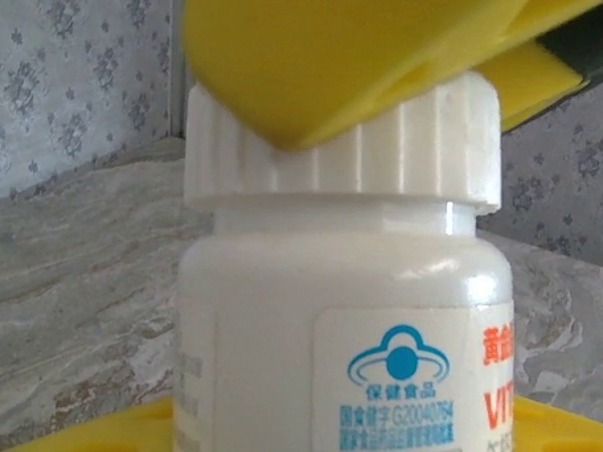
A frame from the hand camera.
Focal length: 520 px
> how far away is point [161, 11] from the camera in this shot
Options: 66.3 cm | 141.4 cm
66.3 cm
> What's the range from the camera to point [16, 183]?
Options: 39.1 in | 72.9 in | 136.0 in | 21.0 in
21.0 in
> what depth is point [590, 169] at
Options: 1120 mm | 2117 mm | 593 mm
593 mm
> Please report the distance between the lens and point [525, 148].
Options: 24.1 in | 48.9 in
24.1 in
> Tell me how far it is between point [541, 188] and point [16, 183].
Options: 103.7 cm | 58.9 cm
58.9 cm
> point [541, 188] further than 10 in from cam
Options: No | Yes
Yes
